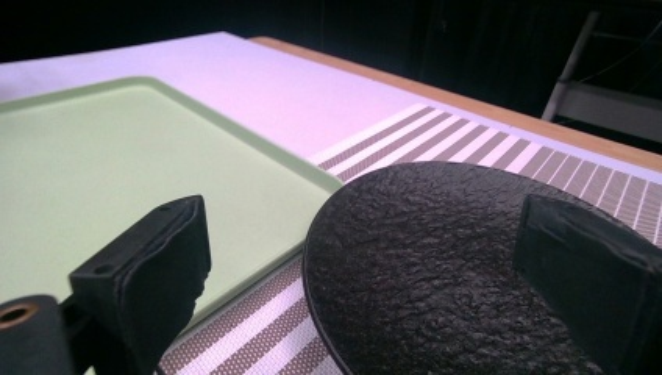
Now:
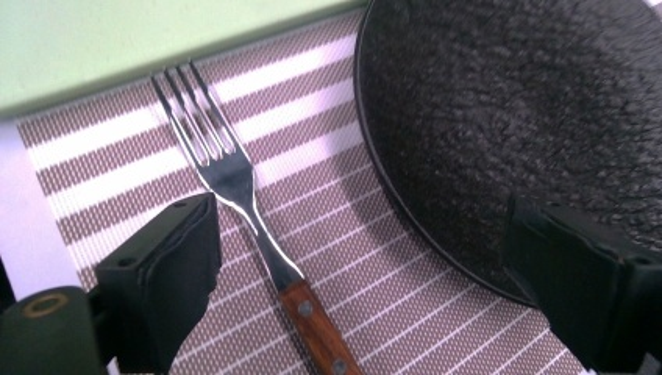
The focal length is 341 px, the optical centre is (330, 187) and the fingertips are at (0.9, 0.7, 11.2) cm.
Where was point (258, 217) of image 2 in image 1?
out of view
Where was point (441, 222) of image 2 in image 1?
out of view
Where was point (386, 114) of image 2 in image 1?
[353, 334]
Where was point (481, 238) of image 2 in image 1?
out of view
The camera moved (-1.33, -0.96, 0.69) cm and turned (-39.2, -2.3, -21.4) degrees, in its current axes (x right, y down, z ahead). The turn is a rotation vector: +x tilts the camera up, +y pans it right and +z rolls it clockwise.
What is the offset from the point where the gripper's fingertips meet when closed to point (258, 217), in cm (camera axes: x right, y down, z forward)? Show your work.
In image 1: out of view, so can't triangulate
Depth by eye ≈ 15.2 cm
Right of the camera = (x − centre x) × depth / focal length = (258 − 330) × 15.2 / 341 = -3.2 cm
Down from the camera = (y − centre y) × depth / focal length = (217 − 187) × 15.2 / 341 = 1.3 cm
From the fingertips = (right, down, depth) − fingertips = (-3.2, 1.3, 15.2) − (0.9, 0.7, 11.2) = (-4.1, 0.6, 4.0) cm
Would the fingertips close on that exact spot? no
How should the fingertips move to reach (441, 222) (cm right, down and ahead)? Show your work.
In image 1: out of view, so can't triangulate
Depth by eye ≈ 14.9 cm
Right of the camera = (x − centre x) × depth / focal length = (441 − 330) × 14.9 / 341 = 4.9 cm
Down from the camera = (y − centre y) × depth / focal length = (222 − 187) × 14.9 / 341 = 1.5 cm
From the fingertips = (right, down, depth) − fingertips = (4.9, 1.5, 14.9) − (0.9, 0.7, 11.2) = (4.0, 0.8, 3.7) cm
Would the fingertips close on that exact spot? no
